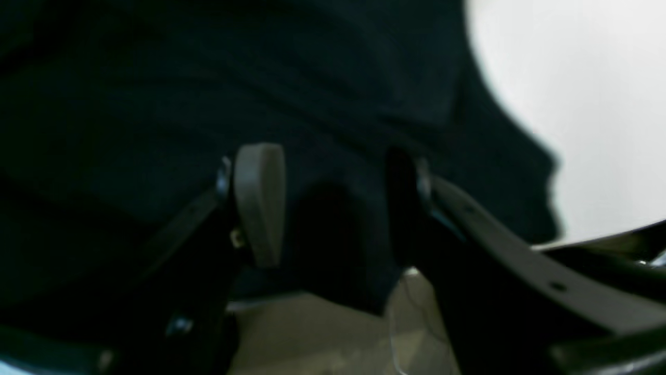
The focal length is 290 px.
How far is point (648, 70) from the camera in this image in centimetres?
19.1

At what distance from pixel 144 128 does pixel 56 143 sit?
0.044 metres

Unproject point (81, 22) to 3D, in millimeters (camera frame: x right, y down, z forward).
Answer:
(-116, -76, 129)

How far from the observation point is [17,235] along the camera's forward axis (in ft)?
0.381

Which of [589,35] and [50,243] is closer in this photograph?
[50,243]

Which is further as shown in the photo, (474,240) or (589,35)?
(589,35)

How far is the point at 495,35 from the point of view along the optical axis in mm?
171

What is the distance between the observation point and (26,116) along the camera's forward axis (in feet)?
0.416

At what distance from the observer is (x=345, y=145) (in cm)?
14.6

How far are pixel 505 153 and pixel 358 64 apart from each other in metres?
0.103

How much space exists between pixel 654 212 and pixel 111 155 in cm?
32.3

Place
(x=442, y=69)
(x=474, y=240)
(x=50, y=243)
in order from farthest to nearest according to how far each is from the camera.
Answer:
1. (x=442, y=69)
2. (x=50, y=243)
3. (x=474, y=240)

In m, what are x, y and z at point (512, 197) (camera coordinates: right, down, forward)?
(0.108, 0.006, 0.173)

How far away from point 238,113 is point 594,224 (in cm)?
22.6

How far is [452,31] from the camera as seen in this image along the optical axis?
0.540 ft

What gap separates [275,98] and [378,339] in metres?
0.970

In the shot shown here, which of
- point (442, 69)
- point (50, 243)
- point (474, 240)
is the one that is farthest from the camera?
point (442, 69)

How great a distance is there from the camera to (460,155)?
168 mm

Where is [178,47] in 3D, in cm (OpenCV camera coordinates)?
(-7.5, -6.8, 13.7)

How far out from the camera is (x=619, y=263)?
0.176 m

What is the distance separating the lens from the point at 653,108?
7.53 inches

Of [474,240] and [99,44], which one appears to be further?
[99,44]

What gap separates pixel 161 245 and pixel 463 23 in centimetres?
18.8
